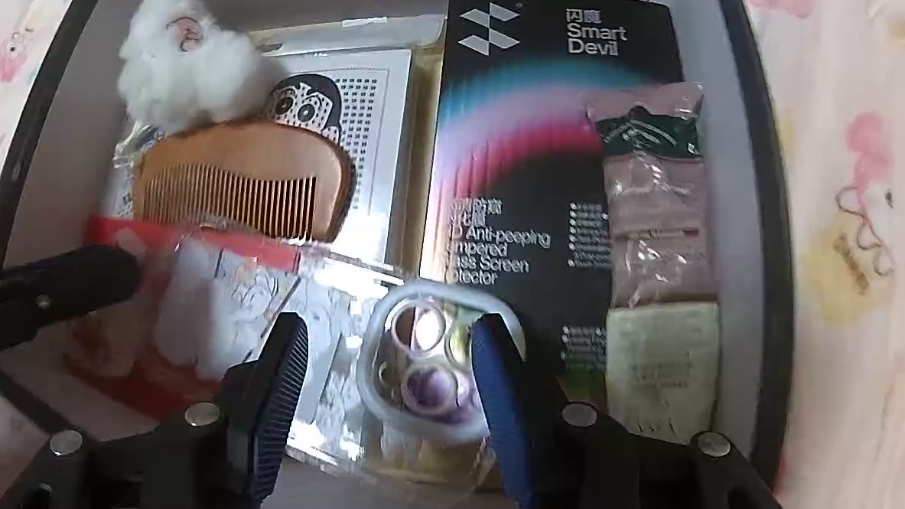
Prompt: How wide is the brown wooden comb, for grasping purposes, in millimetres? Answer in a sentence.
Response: Measured across, the brown wooden comb comes to 44 mm.

